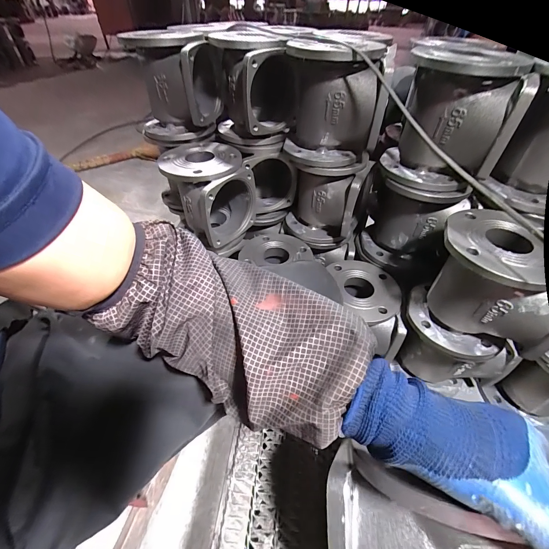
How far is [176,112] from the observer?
2.188 feet

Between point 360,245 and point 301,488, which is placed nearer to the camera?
point 301,488

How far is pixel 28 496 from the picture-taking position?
253 millimetres

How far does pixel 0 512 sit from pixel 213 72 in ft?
2.791

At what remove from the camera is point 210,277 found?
22.5cm

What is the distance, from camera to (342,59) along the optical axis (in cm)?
45.2

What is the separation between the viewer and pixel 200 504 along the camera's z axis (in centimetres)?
52.4

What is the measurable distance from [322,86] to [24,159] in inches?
20.74

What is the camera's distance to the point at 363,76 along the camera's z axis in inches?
19.94

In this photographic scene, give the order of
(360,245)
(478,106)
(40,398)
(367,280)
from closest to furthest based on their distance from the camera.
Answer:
1. (40,398)
2. (478,106)
3. (367,280)
4. (360,245)

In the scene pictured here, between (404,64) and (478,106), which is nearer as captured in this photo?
(478,106)

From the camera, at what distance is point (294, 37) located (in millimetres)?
502

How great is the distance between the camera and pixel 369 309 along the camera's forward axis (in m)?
0.604

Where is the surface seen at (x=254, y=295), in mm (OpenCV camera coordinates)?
(-16, 16, 228)

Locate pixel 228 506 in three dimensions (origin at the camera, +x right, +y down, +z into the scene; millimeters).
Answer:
(-57, 290, 367)

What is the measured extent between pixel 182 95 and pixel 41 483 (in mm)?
696

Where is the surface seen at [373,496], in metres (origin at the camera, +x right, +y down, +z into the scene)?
(0.081, 0.182, 0.240)

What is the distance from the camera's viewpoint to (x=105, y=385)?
0.271 m

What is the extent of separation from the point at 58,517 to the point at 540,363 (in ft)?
2.388

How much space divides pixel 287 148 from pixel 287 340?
53.9 centimetres

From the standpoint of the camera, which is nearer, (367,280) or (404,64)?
(367,280)

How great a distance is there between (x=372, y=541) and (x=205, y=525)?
408mm

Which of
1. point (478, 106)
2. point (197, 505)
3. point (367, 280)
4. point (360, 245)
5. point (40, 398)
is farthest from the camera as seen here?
point (360, 245)
